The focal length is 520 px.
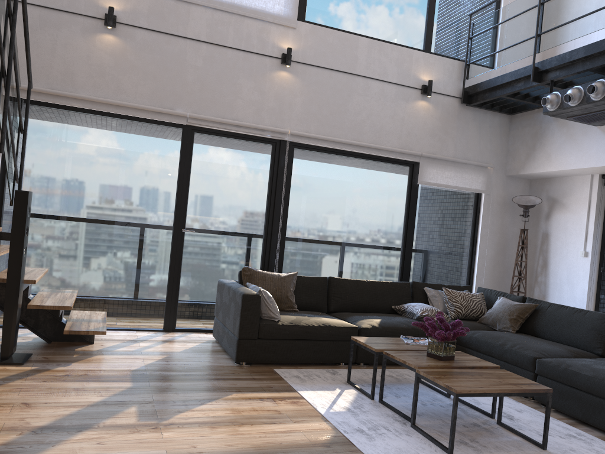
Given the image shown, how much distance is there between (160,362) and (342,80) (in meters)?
3.48

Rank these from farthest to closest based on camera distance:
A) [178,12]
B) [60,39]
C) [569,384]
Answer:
[178,12] > [60,39] > [569,384]

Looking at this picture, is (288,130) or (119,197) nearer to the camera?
(119,197)

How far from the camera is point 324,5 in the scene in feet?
18.5

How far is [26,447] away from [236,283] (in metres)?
2.51

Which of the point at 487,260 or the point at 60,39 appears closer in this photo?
the point at 60,39

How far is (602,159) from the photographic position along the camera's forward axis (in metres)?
5.22

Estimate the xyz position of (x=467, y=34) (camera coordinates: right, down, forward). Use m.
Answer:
(1.98, -2.41, 6.29)

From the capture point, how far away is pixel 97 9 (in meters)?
4.79

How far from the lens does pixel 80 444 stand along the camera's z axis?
8.13ft

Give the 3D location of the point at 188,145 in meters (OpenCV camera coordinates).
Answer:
(-1.12, -0.88, 5.18)

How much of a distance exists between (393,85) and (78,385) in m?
4.42

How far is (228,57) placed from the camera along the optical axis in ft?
17.2

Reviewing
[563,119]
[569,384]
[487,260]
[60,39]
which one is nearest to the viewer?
[569,384]

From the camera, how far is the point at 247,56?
5299 millimetres

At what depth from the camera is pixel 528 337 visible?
15.2 feet

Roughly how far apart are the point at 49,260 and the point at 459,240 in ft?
14.8

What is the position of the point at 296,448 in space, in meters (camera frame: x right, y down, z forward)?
(-0.03, 1.09, 2.68)

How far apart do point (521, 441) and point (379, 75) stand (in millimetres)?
4077

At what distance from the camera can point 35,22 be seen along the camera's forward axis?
4.63 metres

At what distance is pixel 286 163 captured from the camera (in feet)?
17.9

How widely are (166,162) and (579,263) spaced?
4583mm

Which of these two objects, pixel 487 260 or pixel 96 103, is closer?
pixel 96 103
